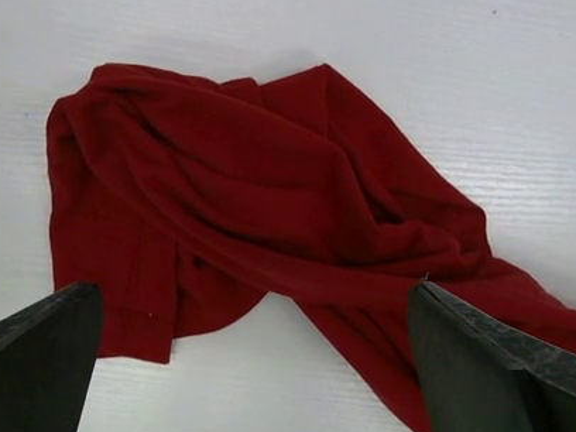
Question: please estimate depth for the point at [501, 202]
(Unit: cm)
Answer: 31.1 cm.

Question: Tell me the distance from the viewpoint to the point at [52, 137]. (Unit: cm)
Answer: 26.1 cm.

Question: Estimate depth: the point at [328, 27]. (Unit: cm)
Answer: 29.7 cm.

